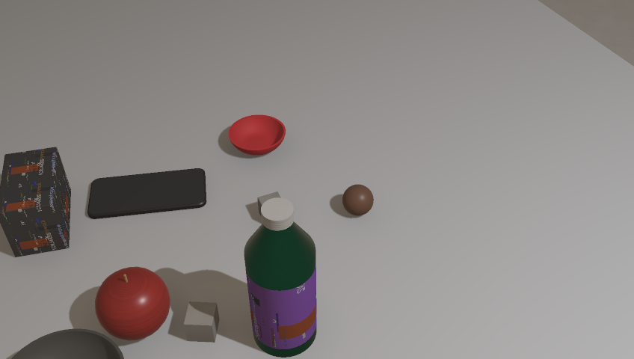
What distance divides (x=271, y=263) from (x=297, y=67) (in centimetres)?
56.5

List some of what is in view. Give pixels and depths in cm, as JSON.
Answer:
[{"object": "box", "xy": [35, 202], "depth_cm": 80.5}, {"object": "bottle", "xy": [281, 282], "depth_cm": 65.4}]

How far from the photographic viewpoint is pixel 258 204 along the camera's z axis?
0.89 metres

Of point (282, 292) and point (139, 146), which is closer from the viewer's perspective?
point (282, 292)

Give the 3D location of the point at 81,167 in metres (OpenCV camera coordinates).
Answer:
(-0.326, -0.016, 0.965)

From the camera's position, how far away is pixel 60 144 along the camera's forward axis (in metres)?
1.00

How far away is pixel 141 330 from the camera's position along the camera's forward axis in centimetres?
71.9

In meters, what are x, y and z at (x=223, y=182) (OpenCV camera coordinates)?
(-0.126, 0.004, 0.941)

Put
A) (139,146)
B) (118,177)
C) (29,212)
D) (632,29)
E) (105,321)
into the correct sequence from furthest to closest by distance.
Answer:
(632,29) → (139,146) → (118,177) → (29,212) → (105,321)

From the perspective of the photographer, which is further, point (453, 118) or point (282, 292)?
point (453, 118)

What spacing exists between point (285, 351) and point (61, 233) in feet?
1.03

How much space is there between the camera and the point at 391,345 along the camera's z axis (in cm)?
74.6

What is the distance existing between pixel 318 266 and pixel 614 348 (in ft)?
1.10

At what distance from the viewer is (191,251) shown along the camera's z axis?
84.8 cm

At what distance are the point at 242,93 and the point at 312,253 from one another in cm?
48.6

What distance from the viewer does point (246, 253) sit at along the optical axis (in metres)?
0.67

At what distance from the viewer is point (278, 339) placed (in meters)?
0.71

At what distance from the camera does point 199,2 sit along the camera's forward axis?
4.315 feet
